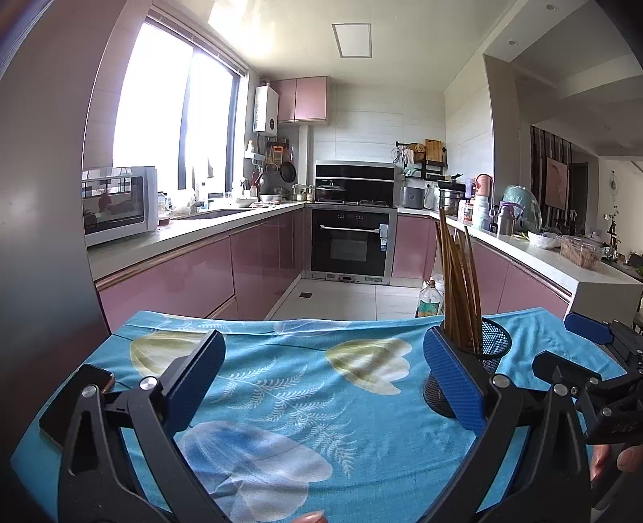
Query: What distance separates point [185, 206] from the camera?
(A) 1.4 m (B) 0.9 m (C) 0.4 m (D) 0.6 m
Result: A
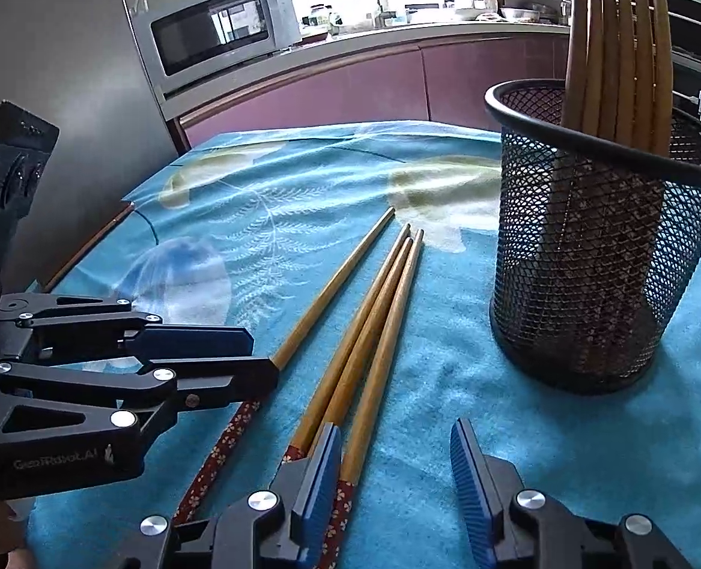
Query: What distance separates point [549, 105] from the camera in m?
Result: 0.1 m
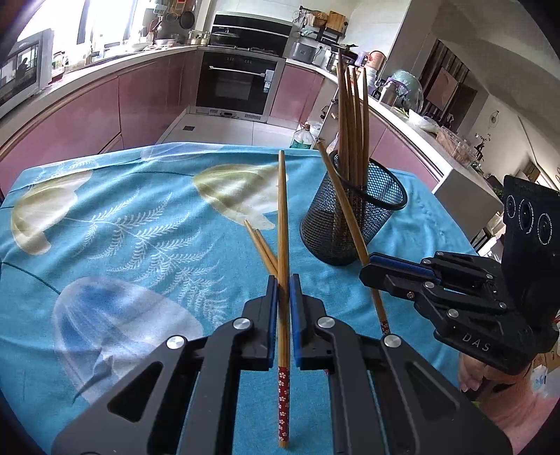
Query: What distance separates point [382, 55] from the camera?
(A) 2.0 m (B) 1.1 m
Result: B
